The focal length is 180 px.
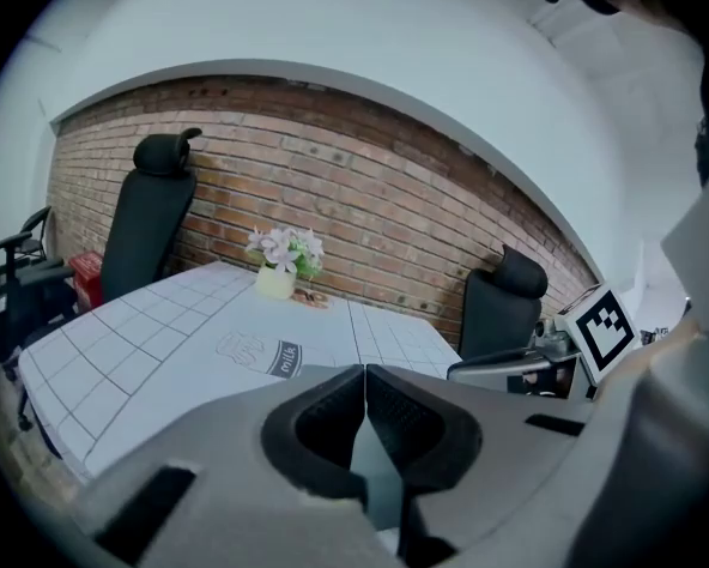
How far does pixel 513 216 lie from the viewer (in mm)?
648

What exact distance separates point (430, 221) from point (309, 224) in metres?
0.45

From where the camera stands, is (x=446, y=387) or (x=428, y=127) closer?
(x=446, y=387)

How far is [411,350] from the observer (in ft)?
1.41

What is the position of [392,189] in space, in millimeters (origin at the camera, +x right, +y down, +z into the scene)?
(133, -336, 587)

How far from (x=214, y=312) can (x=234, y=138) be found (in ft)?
2.06

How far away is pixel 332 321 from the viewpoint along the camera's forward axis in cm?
45.4

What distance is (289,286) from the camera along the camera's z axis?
47.8cm

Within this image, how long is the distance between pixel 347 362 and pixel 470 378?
0.23 meters

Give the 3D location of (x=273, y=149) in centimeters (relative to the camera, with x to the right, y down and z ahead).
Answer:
(-28.8, -46.7, 50.9)

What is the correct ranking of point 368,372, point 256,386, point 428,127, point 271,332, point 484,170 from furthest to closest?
point 484,170 → point 428,127 → point 271,332 → point 256,386 → point 368,372

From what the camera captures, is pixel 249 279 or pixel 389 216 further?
pixel 389 216

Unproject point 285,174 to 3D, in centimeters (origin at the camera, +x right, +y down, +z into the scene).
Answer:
(-24.0, -37.5, 54.1)

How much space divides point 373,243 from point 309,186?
30.1cm

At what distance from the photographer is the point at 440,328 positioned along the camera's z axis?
77.1cm

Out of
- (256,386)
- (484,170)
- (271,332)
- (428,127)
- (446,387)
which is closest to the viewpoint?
(446,387)

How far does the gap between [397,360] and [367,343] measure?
0.255 feet

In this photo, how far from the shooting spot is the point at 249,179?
1.745 feet

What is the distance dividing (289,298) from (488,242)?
82.9 cm

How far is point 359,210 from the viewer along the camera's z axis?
59.9cm

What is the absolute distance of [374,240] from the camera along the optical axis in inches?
24.93

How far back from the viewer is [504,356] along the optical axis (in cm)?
13.9

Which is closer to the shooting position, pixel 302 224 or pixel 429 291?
pixel 302 224
